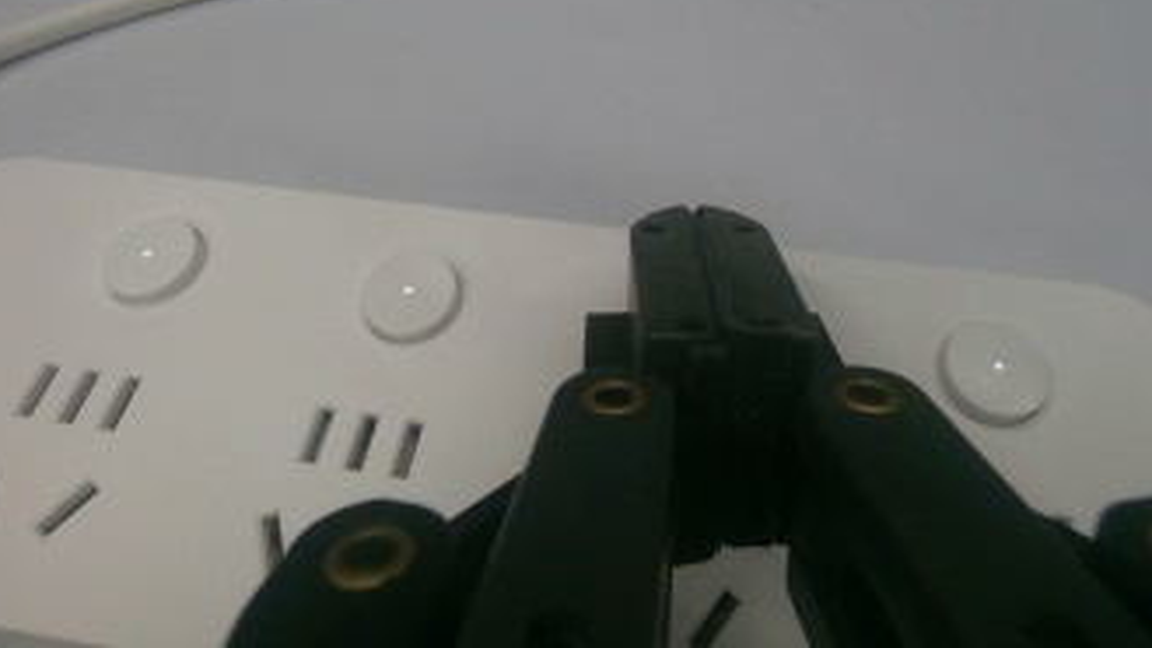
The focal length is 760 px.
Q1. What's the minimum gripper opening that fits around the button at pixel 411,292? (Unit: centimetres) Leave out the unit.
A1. 1.5

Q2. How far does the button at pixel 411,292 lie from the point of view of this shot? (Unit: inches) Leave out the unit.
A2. 4.6

